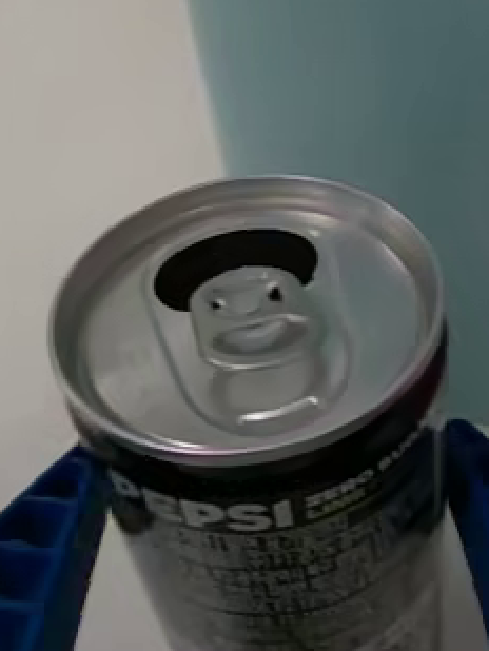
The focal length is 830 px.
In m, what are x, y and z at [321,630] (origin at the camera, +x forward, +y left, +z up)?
(0.121, -0.011, -0.042)

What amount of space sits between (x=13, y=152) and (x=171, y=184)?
0.261 ft

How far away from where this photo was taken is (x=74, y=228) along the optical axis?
0.982 feet

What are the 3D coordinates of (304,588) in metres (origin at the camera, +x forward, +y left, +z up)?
(0.113, -0.008, -0.034)

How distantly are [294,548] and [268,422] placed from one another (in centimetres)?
1.8

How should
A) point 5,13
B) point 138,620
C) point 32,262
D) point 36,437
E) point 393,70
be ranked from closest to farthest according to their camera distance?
point 393,70, point 138,620, point 36,437, point 32,262, point 5,13

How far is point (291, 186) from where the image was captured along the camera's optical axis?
127 mm

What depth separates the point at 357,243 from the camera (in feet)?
0.40

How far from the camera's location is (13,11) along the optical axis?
456mm

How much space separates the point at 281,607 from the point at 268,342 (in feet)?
0.12

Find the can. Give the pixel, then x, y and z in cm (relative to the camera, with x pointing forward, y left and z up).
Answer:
(272, 527), at (10.4, -0.4, -2.4)

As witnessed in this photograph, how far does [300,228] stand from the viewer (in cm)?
12.5

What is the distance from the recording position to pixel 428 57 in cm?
14.3

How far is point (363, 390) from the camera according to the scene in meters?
0.10

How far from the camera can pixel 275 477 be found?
98 millimetres

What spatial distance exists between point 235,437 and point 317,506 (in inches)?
0.53

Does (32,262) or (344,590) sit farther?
(32,262)

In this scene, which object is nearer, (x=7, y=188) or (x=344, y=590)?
(x=344, y=590)
